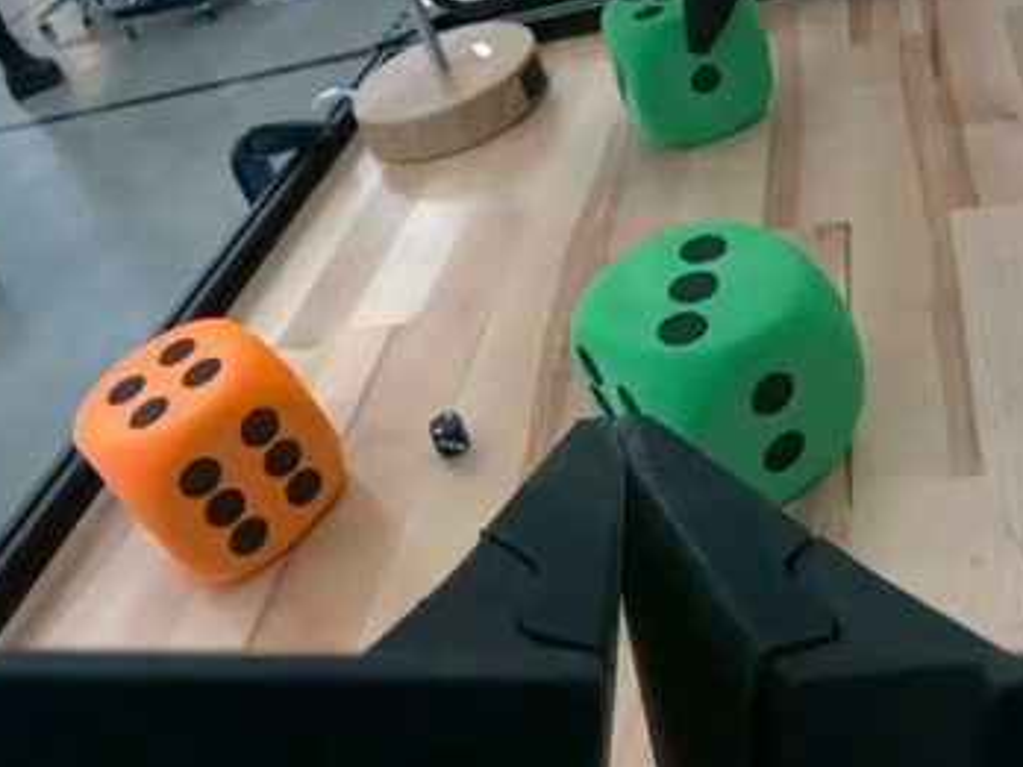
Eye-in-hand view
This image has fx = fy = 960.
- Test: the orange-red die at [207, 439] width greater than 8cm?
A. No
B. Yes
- B
